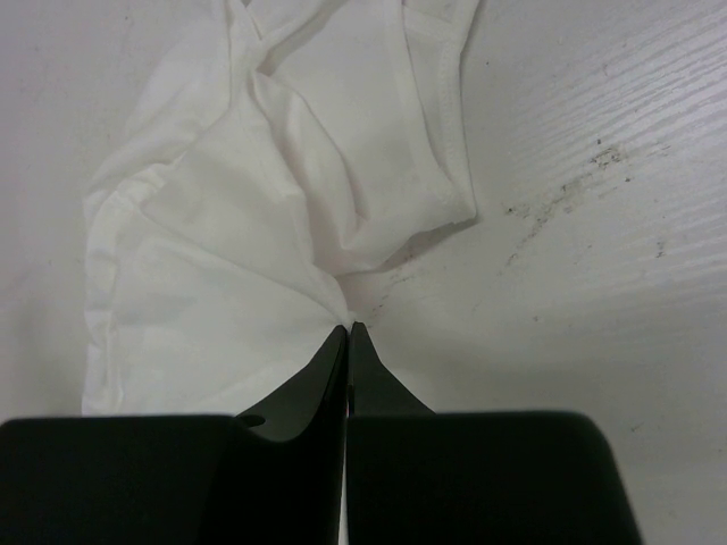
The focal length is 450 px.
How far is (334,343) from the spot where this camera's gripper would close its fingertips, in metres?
0.024

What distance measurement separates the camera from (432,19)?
174mm

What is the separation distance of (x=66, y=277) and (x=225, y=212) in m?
0.228

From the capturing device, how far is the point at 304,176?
0.684 feet

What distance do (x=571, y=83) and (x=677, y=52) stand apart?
0.029m

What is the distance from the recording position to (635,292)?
146mm

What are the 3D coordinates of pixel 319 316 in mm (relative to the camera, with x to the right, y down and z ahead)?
(-22, 19, 214)

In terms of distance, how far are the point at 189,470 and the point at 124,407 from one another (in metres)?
0.352

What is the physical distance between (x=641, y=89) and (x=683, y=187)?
34mm

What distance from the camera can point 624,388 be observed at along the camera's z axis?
0.151 meters

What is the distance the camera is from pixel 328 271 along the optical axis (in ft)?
0.680

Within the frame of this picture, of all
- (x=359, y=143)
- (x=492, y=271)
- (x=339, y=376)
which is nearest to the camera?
(x=339, y=376)

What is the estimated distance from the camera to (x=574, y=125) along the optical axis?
15.1 cm

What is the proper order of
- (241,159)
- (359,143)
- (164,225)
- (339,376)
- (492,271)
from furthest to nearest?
(164,225)
(241,159)
(359,143)
(492,271)
(339,376)

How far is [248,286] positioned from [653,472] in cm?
18.8

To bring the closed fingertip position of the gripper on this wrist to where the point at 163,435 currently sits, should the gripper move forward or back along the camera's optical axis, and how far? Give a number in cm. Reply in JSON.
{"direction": "back", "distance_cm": 11.6}

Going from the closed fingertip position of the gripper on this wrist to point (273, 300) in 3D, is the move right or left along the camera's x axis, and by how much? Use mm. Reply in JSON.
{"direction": "left", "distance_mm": 42}

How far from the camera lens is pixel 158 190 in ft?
0.835

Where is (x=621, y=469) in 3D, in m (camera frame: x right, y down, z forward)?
(0.089, 0.067, 0.154)

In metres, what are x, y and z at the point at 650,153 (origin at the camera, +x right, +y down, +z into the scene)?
(0.090, -0.039, 0.140)

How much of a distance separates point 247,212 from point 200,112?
0.073m

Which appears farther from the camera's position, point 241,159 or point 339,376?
point 241,159

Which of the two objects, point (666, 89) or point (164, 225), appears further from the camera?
point (164, 225)

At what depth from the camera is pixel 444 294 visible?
18.4 centimetres

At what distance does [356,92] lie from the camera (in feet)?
0.645

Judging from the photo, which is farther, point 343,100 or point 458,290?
point 343,100

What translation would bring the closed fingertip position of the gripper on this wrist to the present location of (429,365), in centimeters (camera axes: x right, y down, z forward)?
(3.2, 1.8, 4.2)
